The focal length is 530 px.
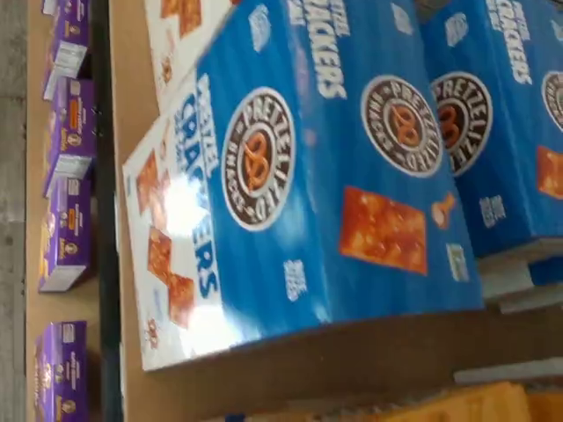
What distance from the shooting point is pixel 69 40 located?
2.937 feet

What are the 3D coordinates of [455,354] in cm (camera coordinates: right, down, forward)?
(14.6, 11.8, 46.8)

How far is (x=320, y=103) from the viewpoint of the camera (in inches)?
7.38

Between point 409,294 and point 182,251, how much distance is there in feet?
0.446

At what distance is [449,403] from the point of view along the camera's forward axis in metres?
0.171

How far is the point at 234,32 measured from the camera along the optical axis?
0.759 feet

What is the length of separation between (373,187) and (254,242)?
5.4cm

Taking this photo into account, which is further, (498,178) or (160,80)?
(160,80)

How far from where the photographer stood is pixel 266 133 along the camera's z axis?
0.207 meters

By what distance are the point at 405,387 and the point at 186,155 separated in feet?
0.897

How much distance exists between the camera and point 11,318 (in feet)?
3.135

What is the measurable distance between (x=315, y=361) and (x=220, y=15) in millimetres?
249

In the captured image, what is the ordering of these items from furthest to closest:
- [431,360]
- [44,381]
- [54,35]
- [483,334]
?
[54,35] > [44,381] > [483,334] > [431,360]

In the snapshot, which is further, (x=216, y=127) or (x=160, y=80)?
(x=160, y=80)

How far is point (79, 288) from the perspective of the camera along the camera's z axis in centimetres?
95.8

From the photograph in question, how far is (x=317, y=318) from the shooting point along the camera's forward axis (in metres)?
0.170

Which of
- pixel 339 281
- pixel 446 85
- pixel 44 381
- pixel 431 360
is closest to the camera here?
pixel 339 281

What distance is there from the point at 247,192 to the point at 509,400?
0.122 m

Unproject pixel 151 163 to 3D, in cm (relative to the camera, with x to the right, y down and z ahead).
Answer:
(-8.2, -3.4, 31.7)

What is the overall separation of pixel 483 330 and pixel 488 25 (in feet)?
1.027

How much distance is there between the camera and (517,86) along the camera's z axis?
0.256 metres

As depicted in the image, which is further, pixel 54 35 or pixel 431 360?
pixel 54 35

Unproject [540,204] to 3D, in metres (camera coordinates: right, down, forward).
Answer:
(0.112, -0.007, 0.239)
